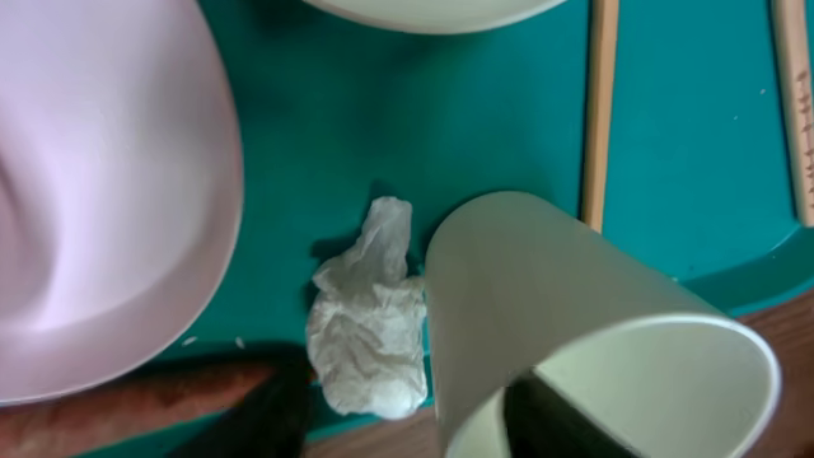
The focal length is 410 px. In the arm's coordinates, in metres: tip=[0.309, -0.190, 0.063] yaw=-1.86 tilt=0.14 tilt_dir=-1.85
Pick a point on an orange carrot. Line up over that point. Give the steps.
Orange carrot: pixel (116, 407)
Going straight down, the gripper lands at: (384, 257)
Error right in the picture ≈ -0.101 m
Error up in the picture ≈ -0.055 m
Picture right, in the arm's axes = (cos(yaw), sin(yaw)) = (cos(-1.86), sin(-1.86)) = (-0.285, -0.958)
Picture up, in the arm's axes = (-sin(yaw), cos(yaw)) = (0.958, -0.285)
Move = error right × picture right + error up × picture up = -0.101 × (-0.285, -0.958) + (-0.055) × (0.958, -0.285) = (-0.024, 0.112) m
New position = tip + move = (0.309, -0.190) + (-0.024, 0.112) = (0.285, -0.078) m
Length of the move = √((-0.024)² + 0.112²) = 0.115 m
Lined up already (within 0.02 m)? 0.115 ≥ 0.02, so no
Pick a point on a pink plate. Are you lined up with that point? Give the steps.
Pink plate: pixel (103, 191)
Going straight down, the gripper lands at: (384, 257)
Error right in the picture ≈ -0.089 m
Error up in the picture ≈ 0.026 m
Picture right, in the arm's axes = (cos(yaw), sin(yaw)) = (cos(-1.86), sin(-1.86)) = (-0.285, -0.958)
Picture up, in the arm's axes = (-sin(yaw), cos(yaw)) = (0.958, -0.285)
Move = error right × picture right + error up × picture up = -0.089 × (-0.285, -0.958) + 0.026 × (0.958, -0.285) = (0.050, 0.078) m
New position = tip + move = (0.309, -0.190) + (0.050, 0.078) = (0.359, -0.112) m
Length of the move = √(0.050² + 0.078²) = 0.093 m
Lined up (within 0.02 m)? 0.093 ≥ 0.02, so no
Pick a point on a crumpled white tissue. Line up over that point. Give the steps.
Crumpled white tissue: pixel (370, 323)
Going straight down, the gripper lands at: (384, 257)
Error right in the picture ≈ -0.006 m
Error up in the picture ≈ -0.024 m
Picture right, in the arm's axes = (cos(yaw), sin(yaw)) = (cos(-1.86), sin(-1.86)) = (-0.285, -0.958)
Picture up, in the arm's axes = (-sin(yaw), cos(yaw)) = (0.958, -0.285)
Move = error right × picture right + error up × picture up = -0.006 × (-0.285, -0.958) + (-0.024) × (0.958, -0.285) = (-0.021, 0.013) m
New position = tip + move = (0.309, -0.190) + (-0.021, 0.013) = (0.288, -0.177) m
Length of the move = √((-0.021)² + 0.013²) = 0.025 m
Lined up already (within 0.02 m)? 0.025 ≥ 0.02, so no
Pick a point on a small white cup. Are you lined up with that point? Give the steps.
Small white cup: pixel (598, 332)
Going straight down, the gripper lands at: (384, 257)
Error right in the picture ≈ 0.033 m
Error up in the picture ≈ 0.023 m (as if seen from straight overhead; perspective puts the point's pixel below the landing spot)
Picture right, in the arm's axes = (cos(yaw), sin(yaw)) = (cos(-1.86), sin(-1.86)) = (-0.285, -0.958)
Picture up, in the arm's axes = (-sin(yaw), cos(yaw)) = (0.958, -0.285)
Move = error right × picture right + error up × picture up = 0.033 × (-0.285, -0.958) + 0.023 × (0.958, -0.285) = (0.013, -0.038) m
New position = tip + move = (0.309, -0.190) + (0.013, -0.038) = (0.322, -0.228) m
Length of the move = √(0.013² + (-0.038)²) = 0.040 m
Lined up (within 0.02 m)? 0.040 ≥ 0.02, so no
